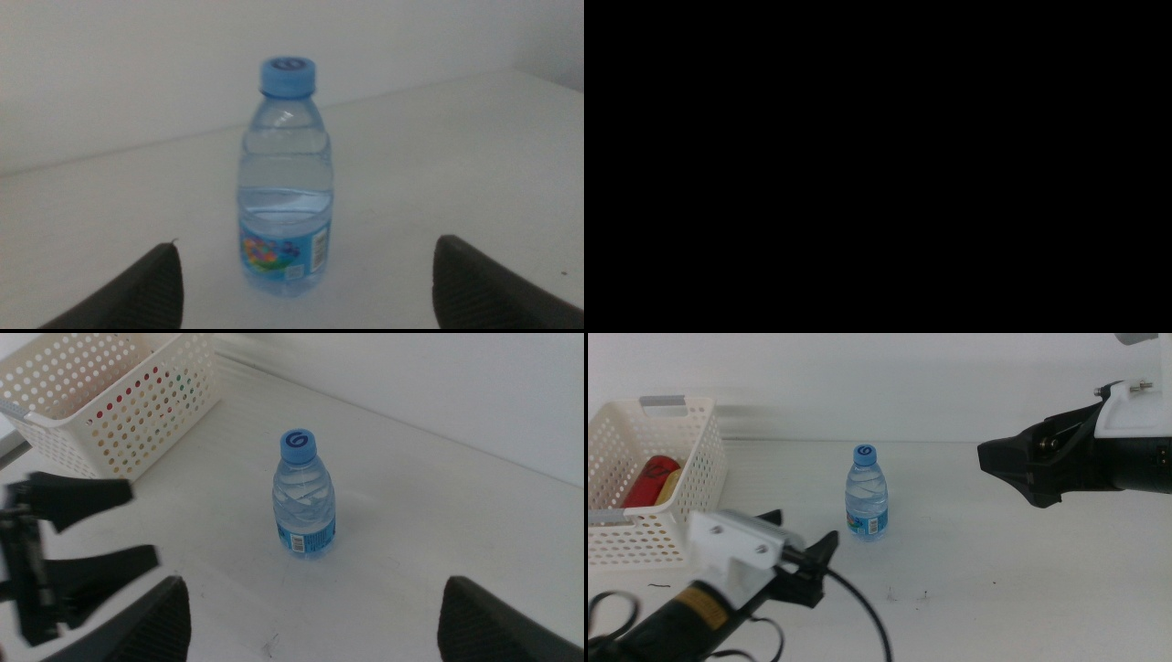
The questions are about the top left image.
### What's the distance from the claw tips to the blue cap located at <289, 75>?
Close to 11.8 centimetres.

